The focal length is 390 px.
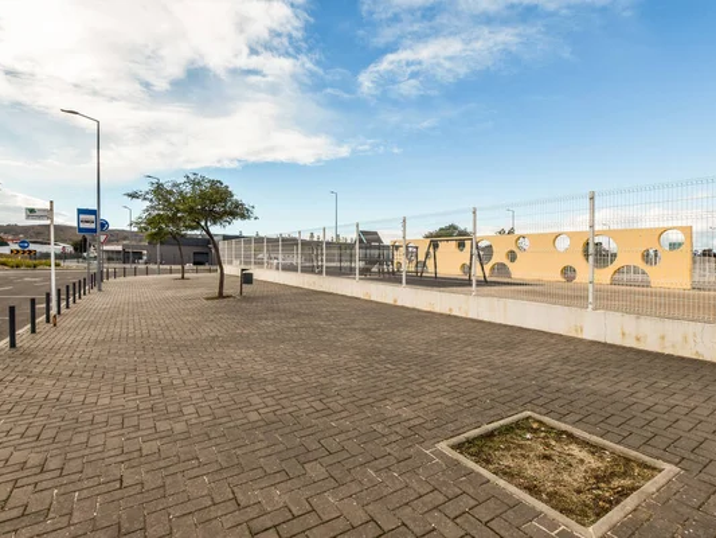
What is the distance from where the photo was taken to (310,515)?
2.55 m

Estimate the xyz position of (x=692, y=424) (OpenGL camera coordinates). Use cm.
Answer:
(332, -154, -388)

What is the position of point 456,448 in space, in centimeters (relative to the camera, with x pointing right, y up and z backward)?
(86, -157, -342)

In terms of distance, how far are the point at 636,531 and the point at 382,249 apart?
561 inches

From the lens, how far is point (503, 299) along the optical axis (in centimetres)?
947

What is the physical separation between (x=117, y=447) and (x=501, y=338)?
674 centimetres

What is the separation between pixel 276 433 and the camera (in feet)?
12.3

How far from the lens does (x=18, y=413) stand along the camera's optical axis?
4.24 meters

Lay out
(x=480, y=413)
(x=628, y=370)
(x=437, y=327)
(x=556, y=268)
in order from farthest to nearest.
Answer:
(x=556, y=268), (x=437, y=327), (x=628, y=370), (x=480, y=413)

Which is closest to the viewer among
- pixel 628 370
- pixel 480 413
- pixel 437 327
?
pixel 480 413

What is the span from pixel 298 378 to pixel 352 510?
9.63 feet

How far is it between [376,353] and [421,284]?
10922 mm

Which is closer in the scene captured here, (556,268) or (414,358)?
(414,358)

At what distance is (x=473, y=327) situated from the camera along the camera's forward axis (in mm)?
9133

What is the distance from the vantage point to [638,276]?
13.6 m

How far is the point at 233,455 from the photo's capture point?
10.9 ft

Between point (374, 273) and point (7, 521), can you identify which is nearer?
point (7, 521)

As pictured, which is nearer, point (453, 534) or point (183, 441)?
point (453, 534)

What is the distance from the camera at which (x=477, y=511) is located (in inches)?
101

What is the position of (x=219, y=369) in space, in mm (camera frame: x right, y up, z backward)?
(-2072, -1505, -5897)

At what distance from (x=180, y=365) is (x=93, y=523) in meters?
3.79

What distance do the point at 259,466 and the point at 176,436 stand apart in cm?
105

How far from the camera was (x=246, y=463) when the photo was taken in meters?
3.20
